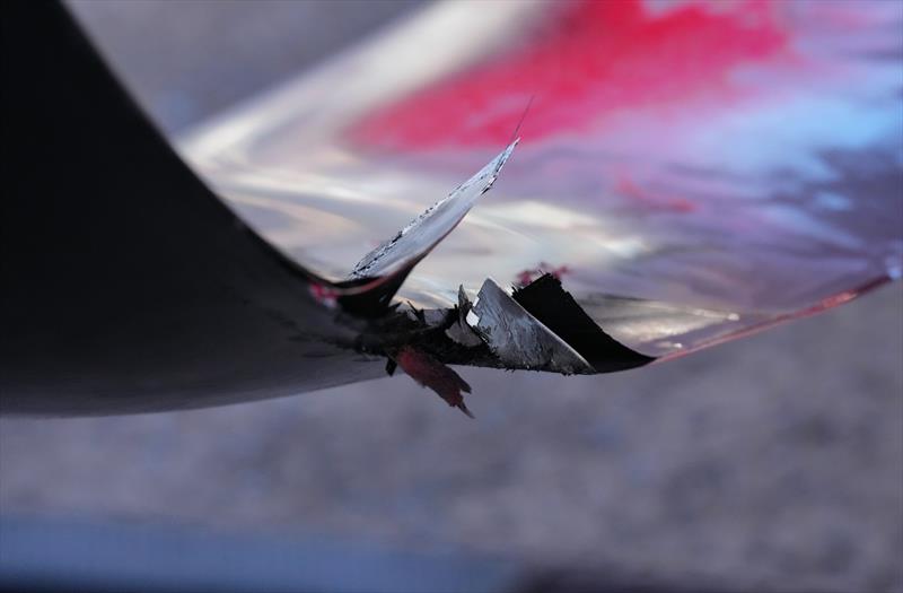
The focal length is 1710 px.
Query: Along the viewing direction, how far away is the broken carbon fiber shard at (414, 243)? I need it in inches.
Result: 14.0 in
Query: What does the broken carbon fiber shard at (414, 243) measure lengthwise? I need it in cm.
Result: 5.0 cm
